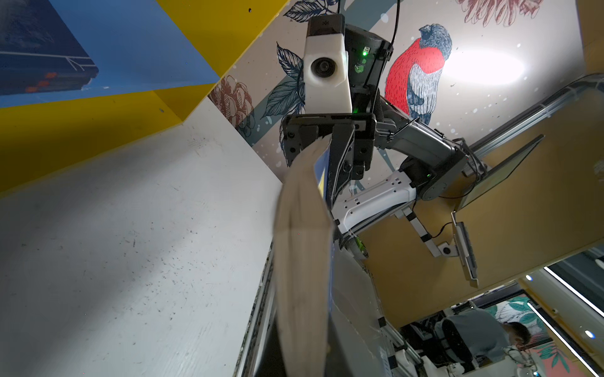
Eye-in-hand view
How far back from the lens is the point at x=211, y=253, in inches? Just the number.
14.5

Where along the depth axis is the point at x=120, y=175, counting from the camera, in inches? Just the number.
12.4

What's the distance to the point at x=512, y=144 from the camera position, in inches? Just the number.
28.7

